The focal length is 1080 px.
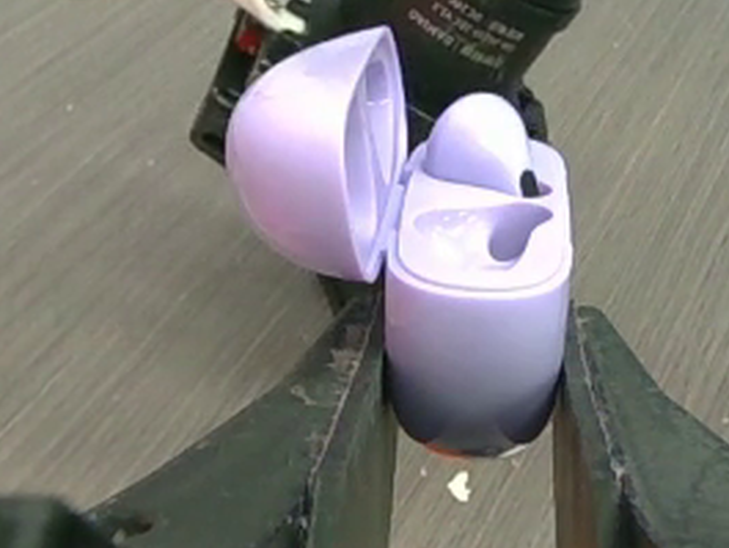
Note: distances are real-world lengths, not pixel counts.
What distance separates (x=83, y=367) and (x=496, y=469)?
0.481 ft

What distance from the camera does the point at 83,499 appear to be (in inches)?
13.70

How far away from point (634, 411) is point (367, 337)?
0.119 feet

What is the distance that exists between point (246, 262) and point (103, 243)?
0.188ft

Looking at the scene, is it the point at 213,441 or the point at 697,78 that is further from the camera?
the point at 697,78

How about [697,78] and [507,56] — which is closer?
[507,56]

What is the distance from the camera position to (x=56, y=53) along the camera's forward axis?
0.519 meters

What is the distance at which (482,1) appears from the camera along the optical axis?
0.271m

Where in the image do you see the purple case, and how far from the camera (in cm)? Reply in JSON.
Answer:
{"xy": [477, 293], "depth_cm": 10.9}

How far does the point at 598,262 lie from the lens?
0.408 meters

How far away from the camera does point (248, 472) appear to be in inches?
3.49

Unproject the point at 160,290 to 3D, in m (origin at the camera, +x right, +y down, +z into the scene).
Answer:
(-0.074, 0.006, 0.409)

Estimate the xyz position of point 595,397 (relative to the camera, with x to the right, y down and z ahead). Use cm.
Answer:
(2.3, 1.2, 10.4)

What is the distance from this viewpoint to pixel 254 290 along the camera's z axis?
40.6 centimetres

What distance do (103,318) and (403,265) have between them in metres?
0.303

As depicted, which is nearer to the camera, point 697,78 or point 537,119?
point 537,119

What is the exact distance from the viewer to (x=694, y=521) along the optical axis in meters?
0.073

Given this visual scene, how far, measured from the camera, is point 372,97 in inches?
5.02
